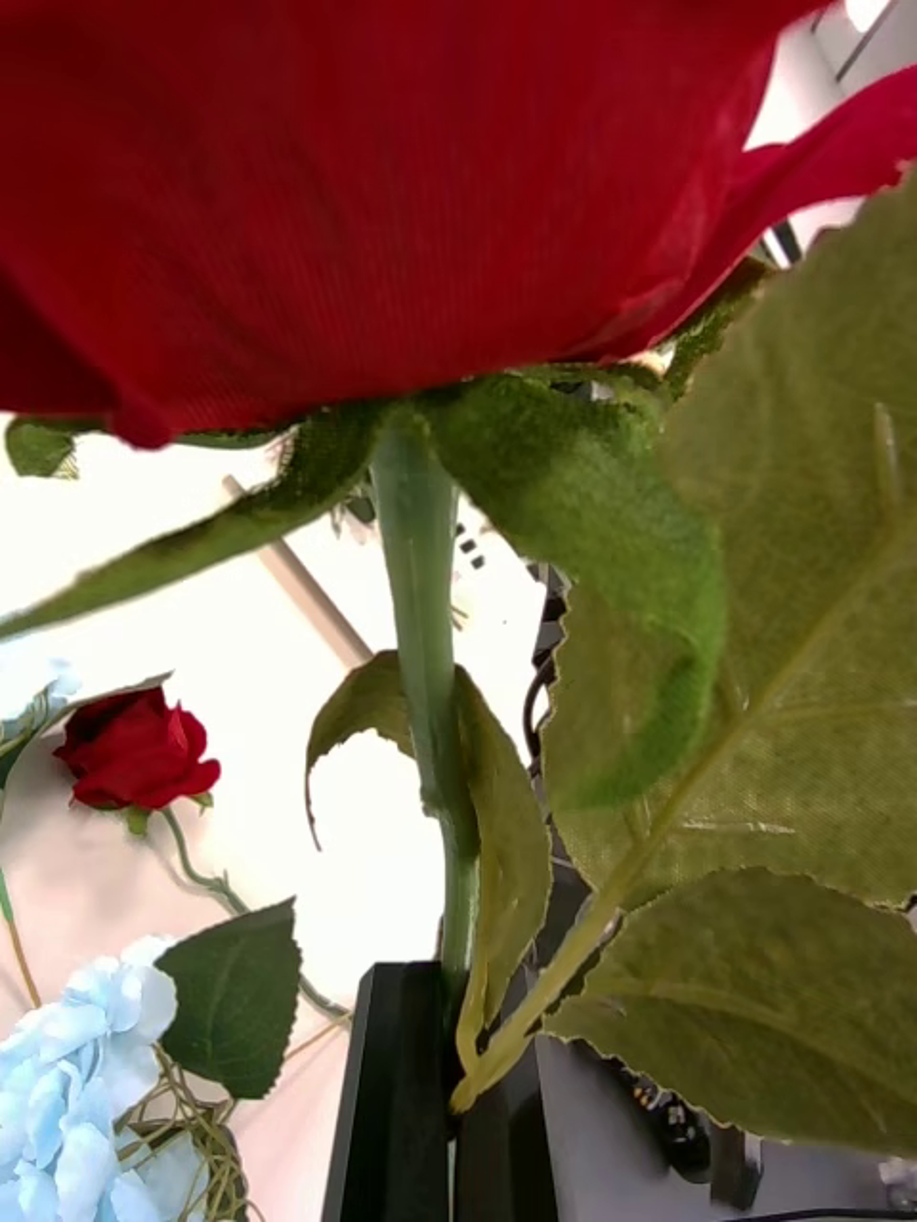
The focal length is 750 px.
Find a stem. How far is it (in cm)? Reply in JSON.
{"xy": [220, 888], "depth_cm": 48.8}
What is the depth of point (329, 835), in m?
0.60
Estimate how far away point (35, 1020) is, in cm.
34.8
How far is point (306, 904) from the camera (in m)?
0.54
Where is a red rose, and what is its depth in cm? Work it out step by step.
Pixel: (132, 749)
Endpoints: (114, 696), (154, 808)
Size in pixels = √((154 - 114)² + (808 - 696)²) = 119 px
Real size ≈ 6.9 cm
Distance from the camera = focal length · real size / size in pixels = 750 · 6.9 / 119 = 43.5 cm
